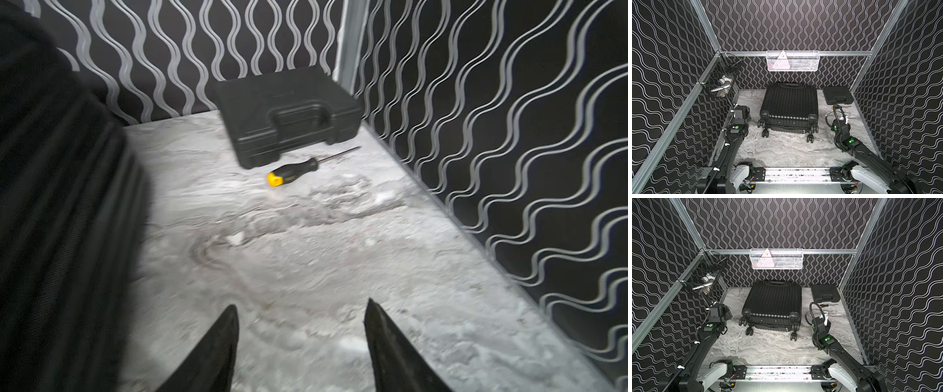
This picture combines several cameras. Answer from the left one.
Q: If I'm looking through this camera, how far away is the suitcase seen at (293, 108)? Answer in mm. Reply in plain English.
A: From the viewpoint of this photo, the suitcase seen at (293, 108) is 384mm away.
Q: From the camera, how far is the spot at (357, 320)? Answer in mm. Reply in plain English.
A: From where the picture was taken, the spot at (357, 320) is about 237mm away.
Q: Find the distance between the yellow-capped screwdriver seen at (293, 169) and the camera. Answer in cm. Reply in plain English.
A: The depth of the yellow-capped screwdriver seen at (293, 169) is 34.5cm.
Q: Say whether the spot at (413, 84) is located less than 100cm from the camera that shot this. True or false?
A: true
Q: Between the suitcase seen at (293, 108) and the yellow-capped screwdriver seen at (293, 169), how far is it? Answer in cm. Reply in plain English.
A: As the crow flies, the yellow-capped screwdriver seen at (293, 169) to the suitcase seen at (293, 108) is 11.1cm.
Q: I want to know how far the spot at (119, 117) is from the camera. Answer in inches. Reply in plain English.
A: From the viewpoint of this photo, the spot at (119, 117) is 17.4in away.
